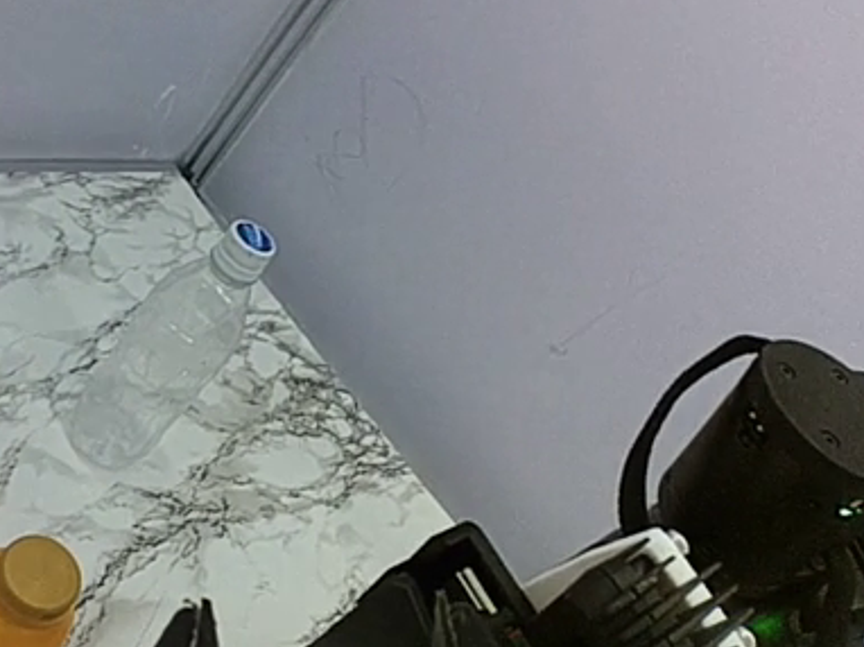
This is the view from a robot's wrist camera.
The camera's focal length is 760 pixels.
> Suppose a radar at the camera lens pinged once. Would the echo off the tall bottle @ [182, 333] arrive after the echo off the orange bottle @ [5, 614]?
Yes
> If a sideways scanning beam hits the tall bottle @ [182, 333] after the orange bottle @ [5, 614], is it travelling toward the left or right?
Right
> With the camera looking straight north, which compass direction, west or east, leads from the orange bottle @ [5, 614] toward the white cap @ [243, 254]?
East
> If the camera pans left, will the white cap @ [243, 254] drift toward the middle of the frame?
Yes
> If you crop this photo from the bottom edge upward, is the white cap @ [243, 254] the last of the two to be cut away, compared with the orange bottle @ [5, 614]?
Yes
